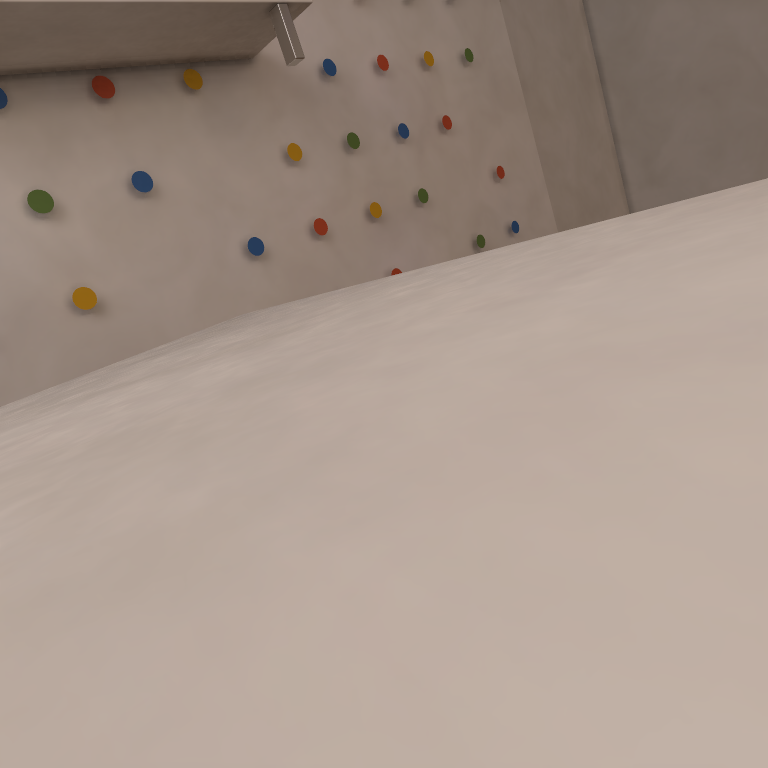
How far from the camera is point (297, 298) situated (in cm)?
236.6

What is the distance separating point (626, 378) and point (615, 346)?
41mm

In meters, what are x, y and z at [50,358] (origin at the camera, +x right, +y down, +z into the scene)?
(-1.006, -0.077, 1.787)

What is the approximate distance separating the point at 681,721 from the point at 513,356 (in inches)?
7.96

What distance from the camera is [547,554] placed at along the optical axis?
4.69 inches

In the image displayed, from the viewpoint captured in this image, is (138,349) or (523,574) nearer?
(523,574)

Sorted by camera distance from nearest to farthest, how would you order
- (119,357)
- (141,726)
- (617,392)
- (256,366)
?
(141,726) → (617,392) → (256,366) → (119,357)

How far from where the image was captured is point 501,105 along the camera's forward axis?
3270 mm

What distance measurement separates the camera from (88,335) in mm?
1858

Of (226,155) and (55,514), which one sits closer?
(55,514)

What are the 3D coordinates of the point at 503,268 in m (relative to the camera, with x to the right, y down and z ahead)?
(0.121, -0.117, 0.598)

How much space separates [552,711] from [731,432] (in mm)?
89

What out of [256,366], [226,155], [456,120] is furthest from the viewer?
[456,120]

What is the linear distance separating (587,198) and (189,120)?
2.879 m

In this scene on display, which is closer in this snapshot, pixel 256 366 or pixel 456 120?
pixel 256 366

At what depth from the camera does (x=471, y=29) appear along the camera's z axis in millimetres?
3124

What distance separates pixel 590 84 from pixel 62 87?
354.8cm

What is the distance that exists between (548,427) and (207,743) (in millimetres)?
122

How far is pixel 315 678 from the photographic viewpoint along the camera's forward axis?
0.107 m

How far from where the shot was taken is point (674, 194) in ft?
13.696

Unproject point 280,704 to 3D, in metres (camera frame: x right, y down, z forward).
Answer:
(-0.018, 0.056, 0.103)

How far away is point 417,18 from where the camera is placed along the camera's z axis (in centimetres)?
286.2

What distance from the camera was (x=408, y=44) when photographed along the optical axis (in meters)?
2.817
